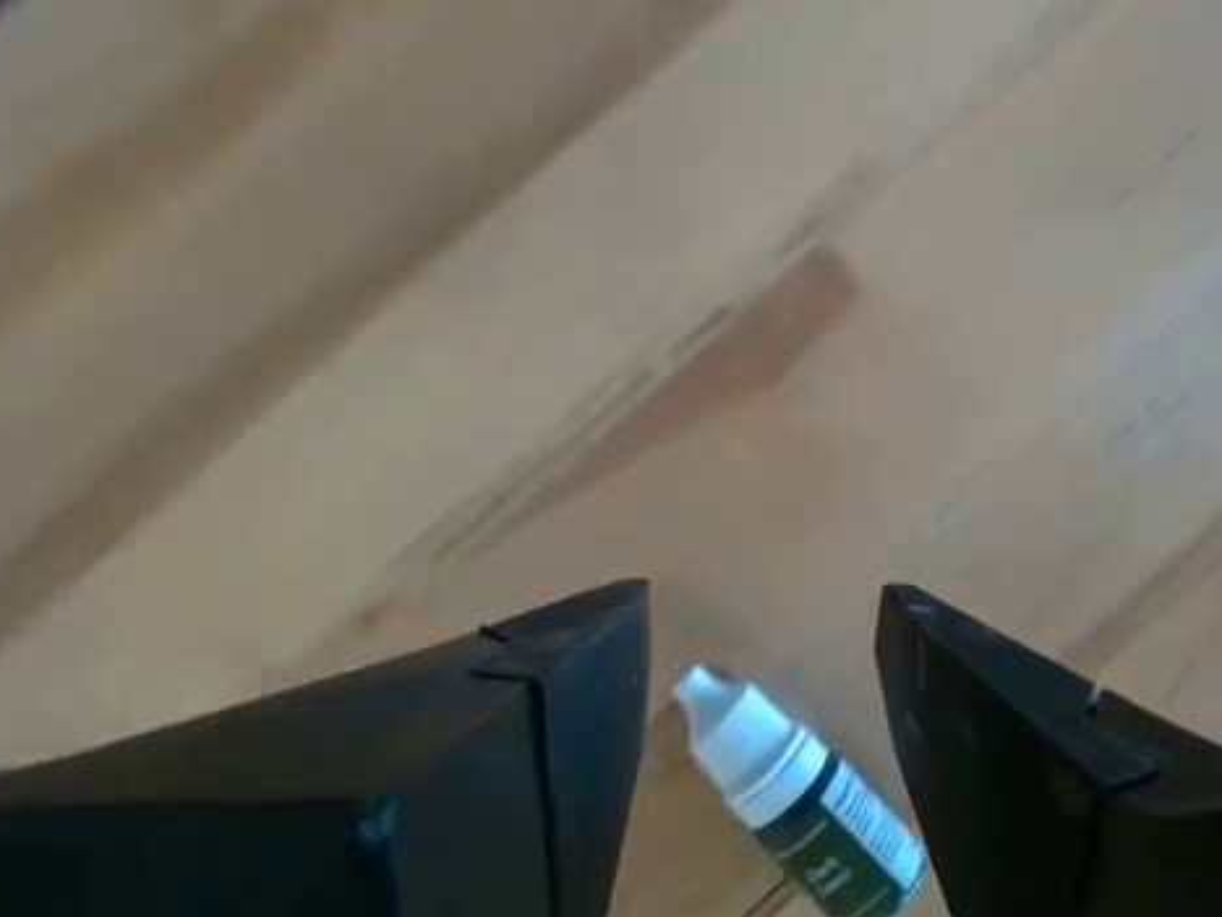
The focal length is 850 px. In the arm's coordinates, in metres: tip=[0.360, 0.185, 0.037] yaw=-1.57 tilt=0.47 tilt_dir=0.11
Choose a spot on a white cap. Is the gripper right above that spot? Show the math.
White cap: at (750, 743)
Spot straight below the gripper: (767, 598)
Error right in the image ≈ -0.003 m
Error up in the image ≈ -0.022 m
Image right, in the arm's axes = (cos(yaw), sin(yaw)) = (cos(-1.57), sin(-1.57)) = (0.001, -1.000)
Image up, in the arm's axes = (-sin(yaw), cos(yaw)) = (1.000, 0.001)
Move = error right × image right + error up × image up = -0.003 × (0.001, -1.000) + (-0.022) × (1.000, 0.001) = (-0.022, 0.003) m
Target = tip + move = (0.360, 0.185) + (-0.022, 0.003) = (0.338, 0.188) m
Distance to move = √((-0.022)² + 0.003²) = 0.022 m
Lined up (within 0.02 m)? 0.022 ≥ 0.02, so no
